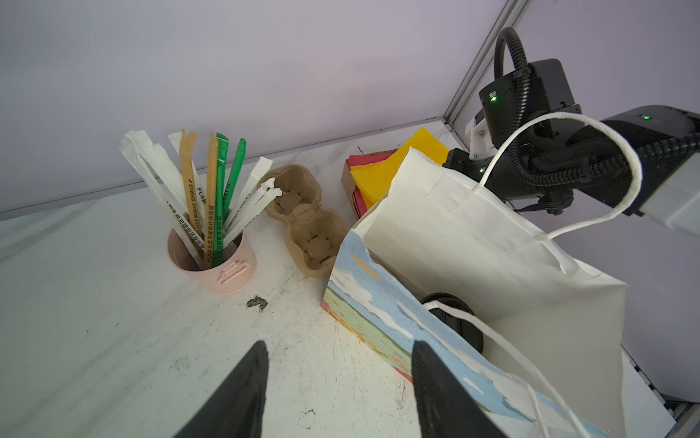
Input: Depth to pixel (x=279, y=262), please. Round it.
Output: 44cm
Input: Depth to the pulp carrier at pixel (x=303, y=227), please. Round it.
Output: 43cm
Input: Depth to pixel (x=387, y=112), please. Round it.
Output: 63cm
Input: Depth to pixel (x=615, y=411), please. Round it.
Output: 17cm
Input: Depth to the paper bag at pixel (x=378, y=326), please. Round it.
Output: 28cm
